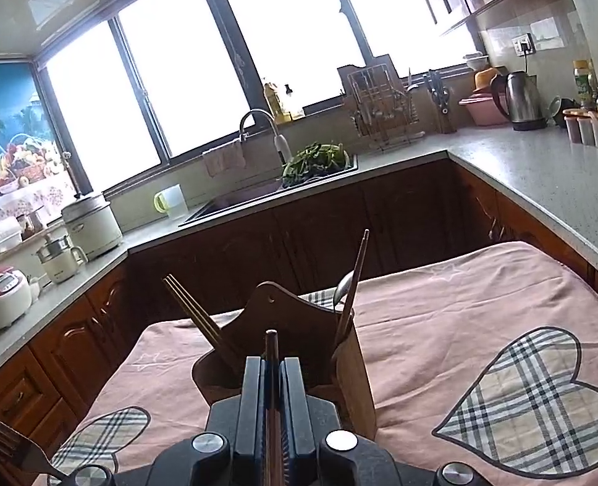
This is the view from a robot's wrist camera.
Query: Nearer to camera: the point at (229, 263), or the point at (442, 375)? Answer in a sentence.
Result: That would be the point at (442, 375).
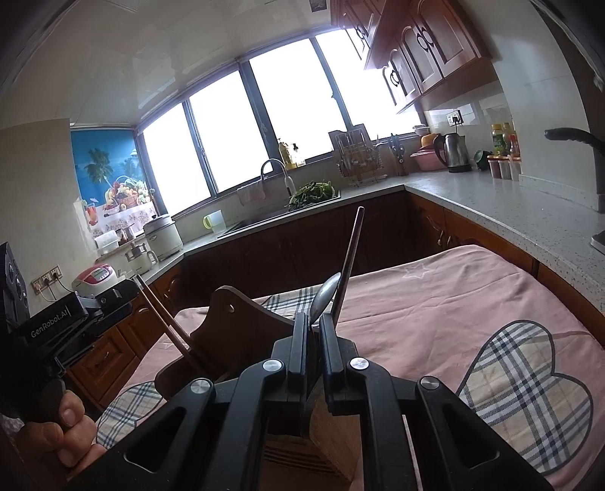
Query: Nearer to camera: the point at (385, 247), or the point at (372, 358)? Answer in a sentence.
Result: That would be the point at (372, 358).
